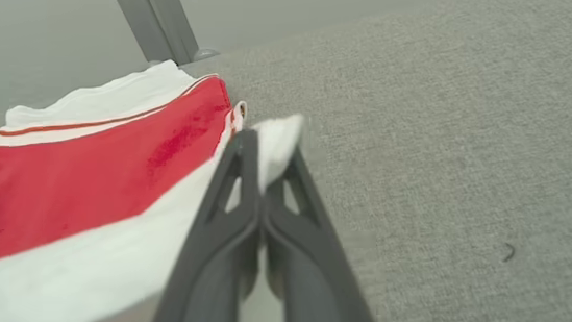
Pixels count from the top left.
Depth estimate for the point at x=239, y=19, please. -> 0.660 m
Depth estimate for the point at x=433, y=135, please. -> 0.252 m
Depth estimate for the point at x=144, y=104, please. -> 0.343 m
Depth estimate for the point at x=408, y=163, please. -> 0.242 m
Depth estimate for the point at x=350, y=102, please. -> 0.288 m
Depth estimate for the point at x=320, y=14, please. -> 0.662 m
